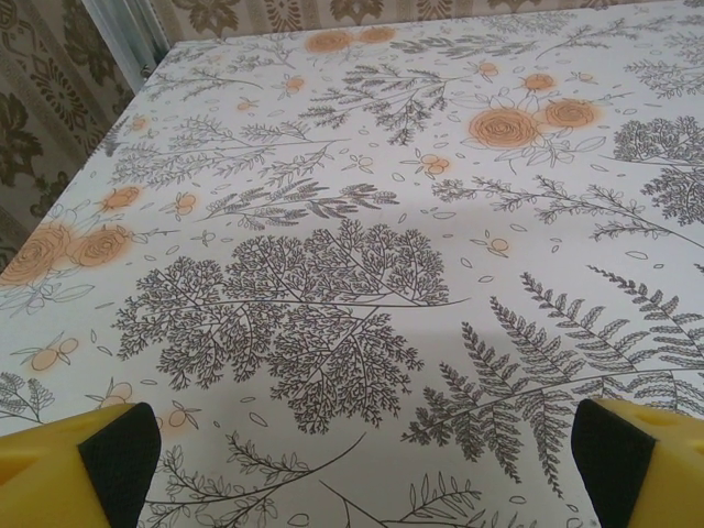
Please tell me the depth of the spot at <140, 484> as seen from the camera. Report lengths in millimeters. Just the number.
88
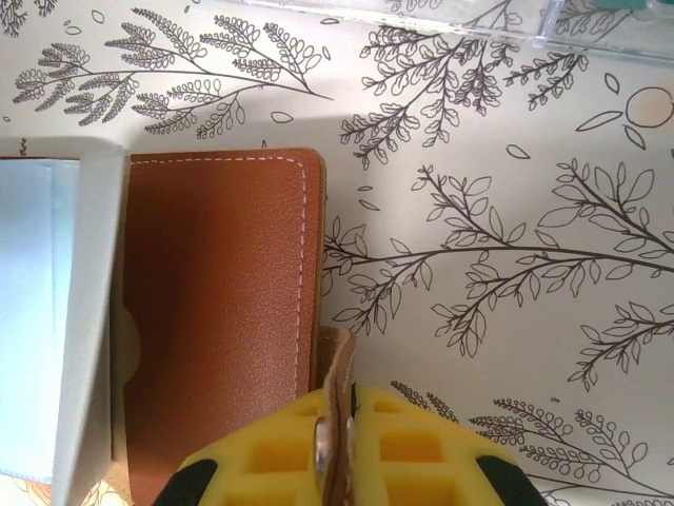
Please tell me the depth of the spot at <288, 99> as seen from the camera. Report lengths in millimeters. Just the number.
111
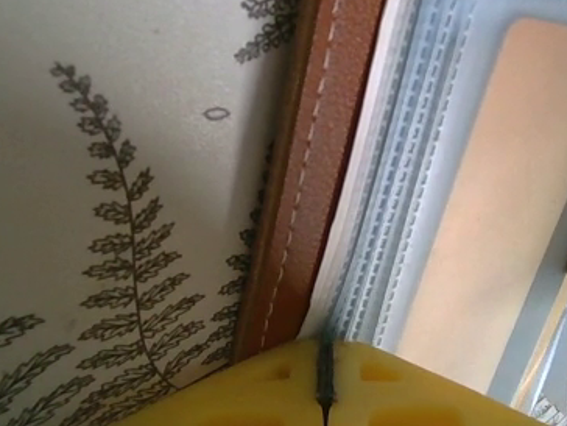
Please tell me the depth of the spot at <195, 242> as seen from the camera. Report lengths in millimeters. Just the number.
75
